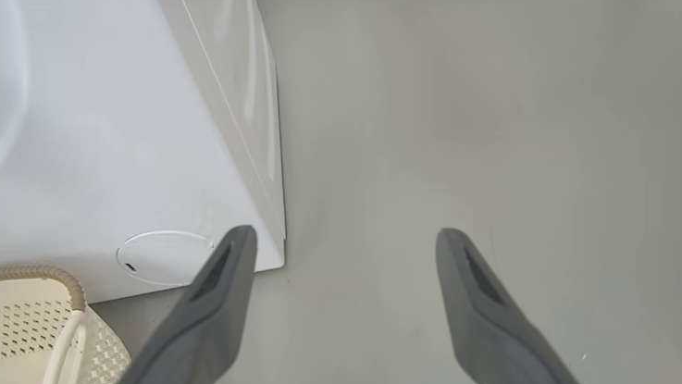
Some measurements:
From where the picture was taken, the surface at [353, 86] is about 696 mm away.
The estimated depth of the surface at [63, 172] from the camera is 350 mm.
Comparing how far the surface at [72, 117] and the surface at [614, 315] are from the camera, the nearer is the surface at [72, 117].
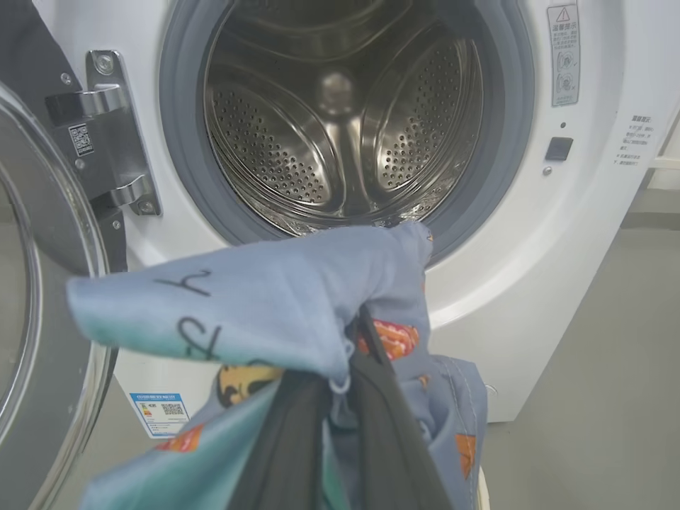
From where the picture was taken, the surface at [176, 382] is about 436 mm away.
The estimated depth of the surface at [601, 345] from the camera is 718 mm.
Comparing how far the surface at [106, 166] and the surface at [55, 324] are from the camera, the nearer is the surface at [55, 324].
